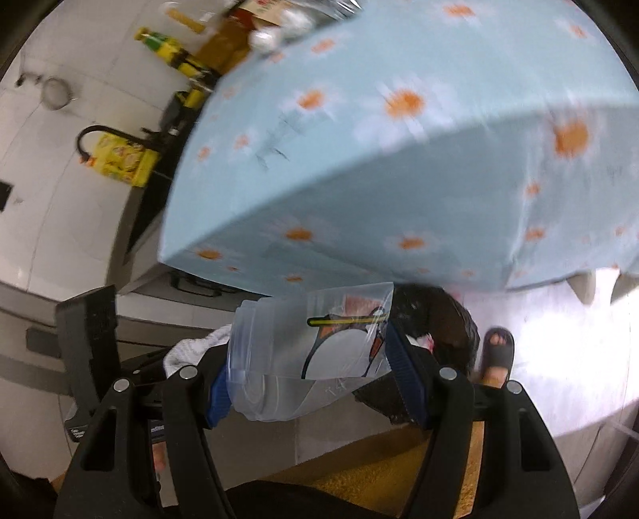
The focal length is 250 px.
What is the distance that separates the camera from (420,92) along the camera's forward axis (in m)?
0.09

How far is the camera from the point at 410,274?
0.994ft

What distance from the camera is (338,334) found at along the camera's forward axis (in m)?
0.09

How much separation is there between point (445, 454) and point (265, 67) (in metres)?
0.37

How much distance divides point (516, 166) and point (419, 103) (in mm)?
63

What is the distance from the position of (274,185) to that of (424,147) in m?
0.09

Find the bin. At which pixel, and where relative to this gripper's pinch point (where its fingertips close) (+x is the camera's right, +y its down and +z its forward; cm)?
[439, 315], offset (22.4, 5.7, 27.6)

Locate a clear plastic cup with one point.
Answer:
(319,343)

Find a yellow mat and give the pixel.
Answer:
(379, 478)

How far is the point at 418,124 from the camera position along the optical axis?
0.09 metres

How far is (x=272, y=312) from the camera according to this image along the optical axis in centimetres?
9.7

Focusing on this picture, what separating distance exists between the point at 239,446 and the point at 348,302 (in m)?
1.03

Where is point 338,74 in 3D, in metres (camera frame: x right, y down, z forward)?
(0.016, -0.135, 0.135)

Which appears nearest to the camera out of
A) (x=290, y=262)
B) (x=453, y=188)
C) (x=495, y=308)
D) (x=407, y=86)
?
(x=407, y=86)

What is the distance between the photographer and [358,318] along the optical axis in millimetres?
96

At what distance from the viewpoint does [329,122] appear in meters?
0.12

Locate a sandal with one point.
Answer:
[497,351]

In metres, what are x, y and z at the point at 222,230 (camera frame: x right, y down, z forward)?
(-0.073, -0.026, 0.181)

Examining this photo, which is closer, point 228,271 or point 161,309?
point 228,271

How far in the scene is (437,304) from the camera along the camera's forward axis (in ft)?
1.29

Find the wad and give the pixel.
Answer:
[192,351]

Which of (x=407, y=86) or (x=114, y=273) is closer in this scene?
(x=407, y=86)
